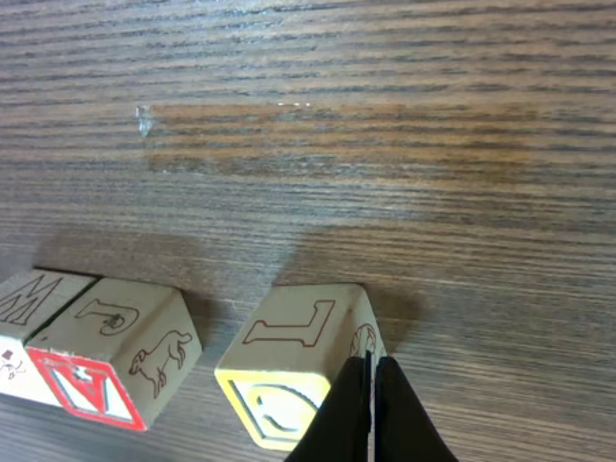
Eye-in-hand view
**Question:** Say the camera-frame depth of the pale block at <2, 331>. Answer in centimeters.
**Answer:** It's 12.1 cm away.

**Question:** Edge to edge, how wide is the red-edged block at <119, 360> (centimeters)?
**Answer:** My estimate is 4.5 cm.

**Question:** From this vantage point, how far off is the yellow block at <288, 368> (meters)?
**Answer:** Approximately 0.094 m.

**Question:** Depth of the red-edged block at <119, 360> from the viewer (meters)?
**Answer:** I'd say 0.113 m.

